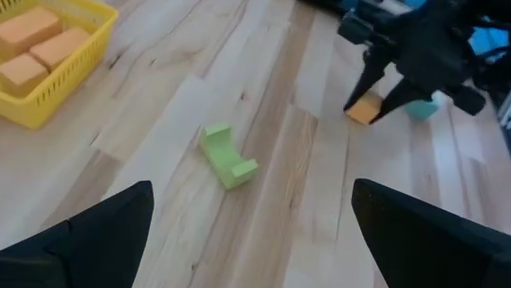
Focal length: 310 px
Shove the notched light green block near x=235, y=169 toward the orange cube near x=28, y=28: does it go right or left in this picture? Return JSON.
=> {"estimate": "left"}
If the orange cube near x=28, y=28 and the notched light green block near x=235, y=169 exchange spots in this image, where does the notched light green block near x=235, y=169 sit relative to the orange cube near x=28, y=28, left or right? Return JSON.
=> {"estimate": "left"}
